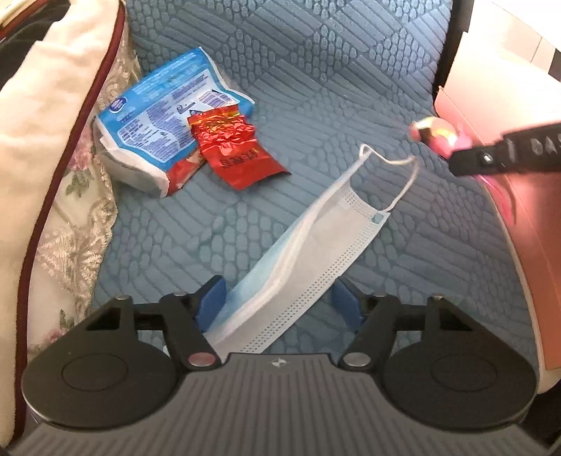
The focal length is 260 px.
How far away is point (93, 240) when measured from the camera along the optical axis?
173 millimetres

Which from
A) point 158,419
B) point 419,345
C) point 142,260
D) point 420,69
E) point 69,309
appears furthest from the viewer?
point 420,69

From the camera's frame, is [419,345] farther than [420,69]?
No

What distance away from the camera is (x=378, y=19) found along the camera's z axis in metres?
0.209

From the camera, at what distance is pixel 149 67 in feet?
0.737

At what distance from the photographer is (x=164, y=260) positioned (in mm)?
178

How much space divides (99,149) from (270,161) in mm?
152

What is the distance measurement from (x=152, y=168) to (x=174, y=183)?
0.92 inches

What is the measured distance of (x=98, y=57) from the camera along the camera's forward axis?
150 millimetres

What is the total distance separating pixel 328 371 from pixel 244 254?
0.430 feet

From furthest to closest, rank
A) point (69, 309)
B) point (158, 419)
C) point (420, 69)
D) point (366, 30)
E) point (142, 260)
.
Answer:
point (420, 69)
point (366, 30)
point (142, 260)
point (69, 309)
point (158, 419)

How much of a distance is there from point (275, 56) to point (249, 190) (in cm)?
16.5

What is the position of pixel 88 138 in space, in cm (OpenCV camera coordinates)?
(-15.8, -6.8, 16.6)

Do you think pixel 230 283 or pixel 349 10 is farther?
pixel 349 10

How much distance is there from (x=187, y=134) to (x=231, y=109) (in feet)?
0.167

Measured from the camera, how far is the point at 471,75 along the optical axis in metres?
0.203

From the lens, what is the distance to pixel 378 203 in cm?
20.3

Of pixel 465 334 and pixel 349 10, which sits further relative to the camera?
pixel 349 10

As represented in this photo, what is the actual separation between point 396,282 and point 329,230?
6.2 cm

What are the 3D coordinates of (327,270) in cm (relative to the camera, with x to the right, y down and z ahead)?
(3.1, 3.3, 17.2)

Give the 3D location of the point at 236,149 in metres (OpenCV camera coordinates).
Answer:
(-0.040, -0.064, 0.226)

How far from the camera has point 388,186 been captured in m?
0.213

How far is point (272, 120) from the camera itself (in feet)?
0.849
